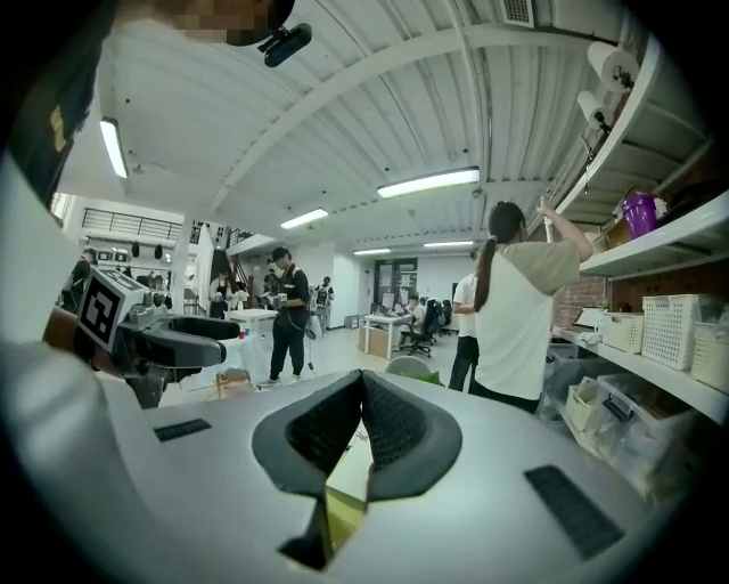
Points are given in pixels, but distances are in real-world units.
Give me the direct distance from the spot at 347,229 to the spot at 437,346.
~362 centimetres.
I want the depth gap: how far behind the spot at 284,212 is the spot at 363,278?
~226 centimetres.
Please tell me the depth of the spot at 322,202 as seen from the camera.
~296 centimetres.
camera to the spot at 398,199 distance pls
~272 centimetres.
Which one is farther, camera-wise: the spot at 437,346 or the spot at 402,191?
The spot at 437,346.
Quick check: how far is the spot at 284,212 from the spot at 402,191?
~256 centimetres.
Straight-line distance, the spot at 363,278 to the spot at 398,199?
~312 centimetres.
